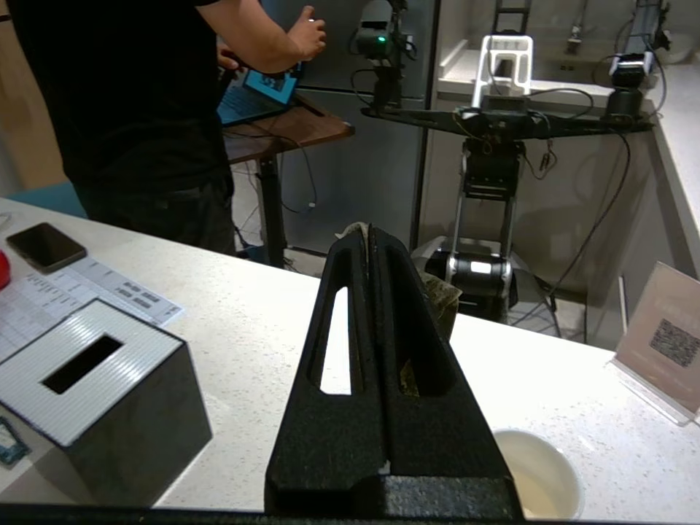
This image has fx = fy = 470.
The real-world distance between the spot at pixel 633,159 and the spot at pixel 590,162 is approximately twelve centimetres.
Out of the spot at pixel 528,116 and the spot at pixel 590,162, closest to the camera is the spot at pixel 528,116.
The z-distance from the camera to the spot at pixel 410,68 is one hundred fifty-six centimetres.
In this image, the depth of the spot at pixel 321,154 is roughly one hundred eighty centimetres.
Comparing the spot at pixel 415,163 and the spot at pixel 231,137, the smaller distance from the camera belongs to the spot at pixel 231,137.
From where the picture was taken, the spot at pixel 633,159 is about one hundred fifty-two centimetres away.
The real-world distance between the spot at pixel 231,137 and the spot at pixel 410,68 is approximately sixty-four centimetres.
